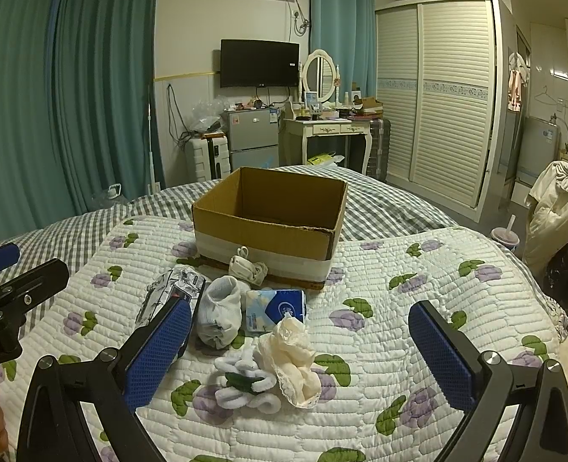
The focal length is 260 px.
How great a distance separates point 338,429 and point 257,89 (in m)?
2.349

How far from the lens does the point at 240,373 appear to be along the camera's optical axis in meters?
0.217

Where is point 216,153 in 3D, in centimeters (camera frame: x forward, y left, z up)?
(176.3, 48.1, 54.5)

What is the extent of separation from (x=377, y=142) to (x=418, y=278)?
2.305 metres

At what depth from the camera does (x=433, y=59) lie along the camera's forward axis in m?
1.698

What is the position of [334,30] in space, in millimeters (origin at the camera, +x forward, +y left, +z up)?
(1981, -461, 1961)

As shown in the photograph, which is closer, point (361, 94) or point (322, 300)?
point (322, 300)

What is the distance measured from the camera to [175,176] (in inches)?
81.66

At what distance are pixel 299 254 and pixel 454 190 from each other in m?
2.247

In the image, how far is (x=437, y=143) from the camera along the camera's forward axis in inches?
78.82

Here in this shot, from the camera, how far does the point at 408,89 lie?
6.890 feet

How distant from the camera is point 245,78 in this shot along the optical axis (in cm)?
191.1

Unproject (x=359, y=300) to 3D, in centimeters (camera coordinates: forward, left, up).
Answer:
(35.5, -10.7, -10.0)

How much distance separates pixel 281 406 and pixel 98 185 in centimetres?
231.8

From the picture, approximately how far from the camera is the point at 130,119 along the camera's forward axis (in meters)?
1.734

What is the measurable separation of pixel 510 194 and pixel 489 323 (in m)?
3.173

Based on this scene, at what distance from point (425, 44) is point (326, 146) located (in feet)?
4.775

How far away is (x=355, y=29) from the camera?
2029 mm

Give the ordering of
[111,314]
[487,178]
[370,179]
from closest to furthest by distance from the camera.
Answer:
[111,314] → [370,179] → [487,178]

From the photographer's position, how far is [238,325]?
287mm

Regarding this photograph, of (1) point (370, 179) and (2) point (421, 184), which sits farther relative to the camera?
(2) point (421, 184)

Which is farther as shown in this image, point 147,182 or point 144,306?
point 147,182

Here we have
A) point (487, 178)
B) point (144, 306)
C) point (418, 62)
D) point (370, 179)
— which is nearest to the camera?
point (144, 306)
